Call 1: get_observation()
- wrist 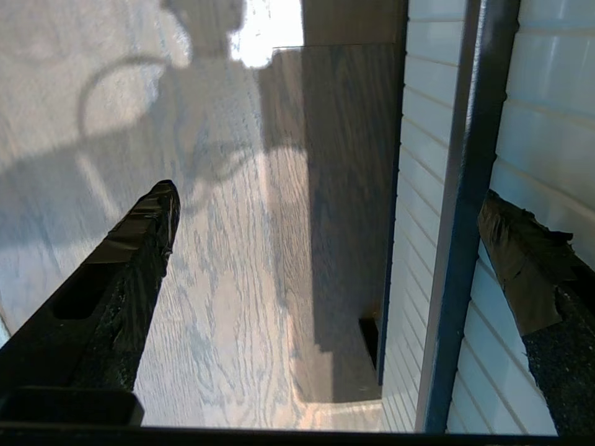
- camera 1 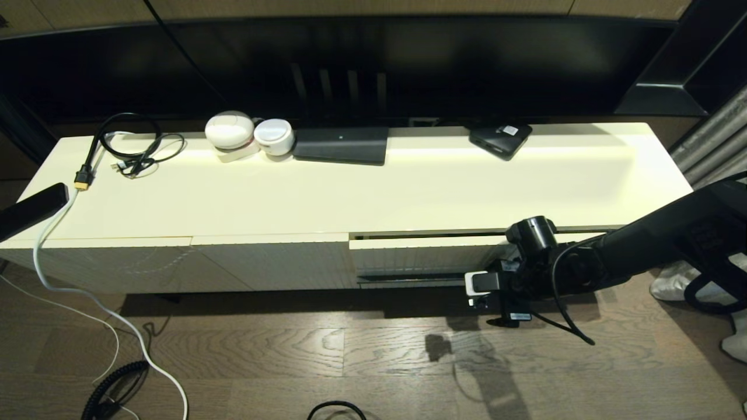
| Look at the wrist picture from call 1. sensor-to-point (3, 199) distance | 40.9 cm. |
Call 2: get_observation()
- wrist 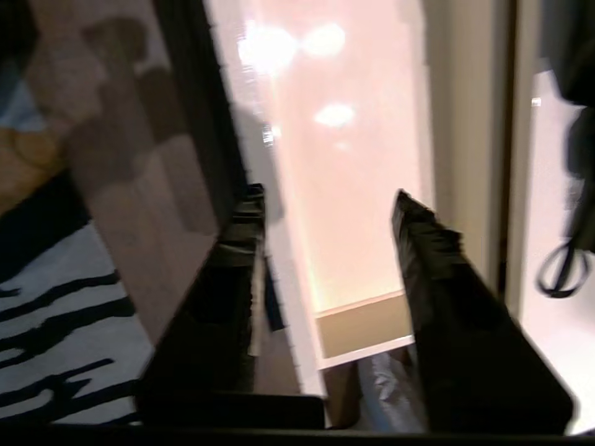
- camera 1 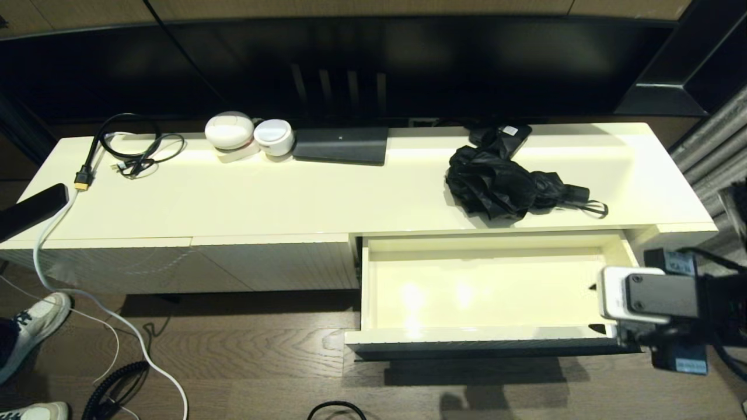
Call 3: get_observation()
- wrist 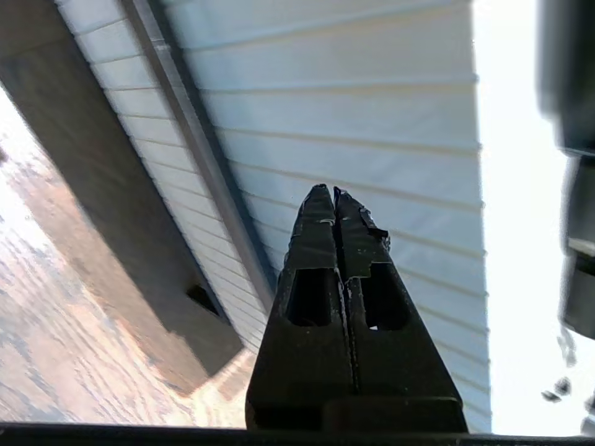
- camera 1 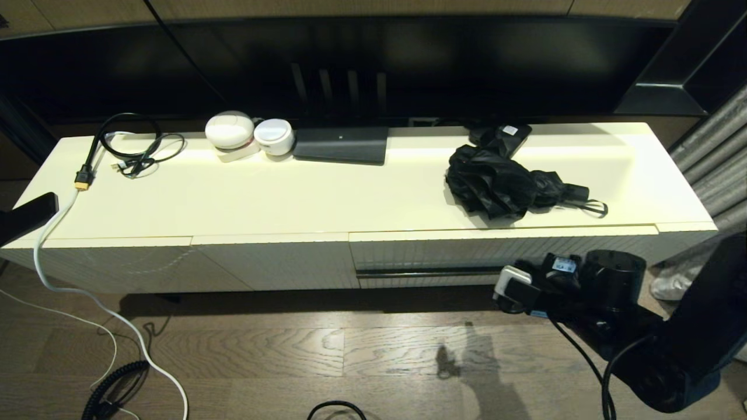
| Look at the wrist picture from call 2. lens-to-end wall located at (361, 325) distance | 44.9 cm. |
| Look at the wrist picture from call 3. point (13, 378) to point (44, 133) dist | 26.3 cm. |
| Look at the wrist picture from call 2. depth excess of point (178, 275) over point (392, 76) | 35.9 cm. |
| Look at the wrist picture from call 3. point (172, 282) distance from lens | 53.2 cm. |
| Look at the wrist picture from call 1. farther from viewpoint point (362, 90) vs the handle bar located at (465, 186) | Point (362, 90). |
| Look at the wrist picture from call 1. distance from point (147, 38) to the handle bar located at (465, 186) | 31.9 cm. |
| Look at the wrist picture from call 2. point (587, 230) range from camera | 31.0 cm. |
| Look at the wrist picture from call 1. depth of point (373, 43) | 37.5 cm. |
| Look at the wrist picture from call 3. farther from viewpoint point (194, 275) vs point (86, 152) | Point (194, 275). |
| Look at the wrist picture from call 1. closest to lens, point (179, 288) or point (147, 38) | Point (147, 38). |
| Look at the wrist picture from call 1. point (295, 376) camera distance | 55.7 cm. |
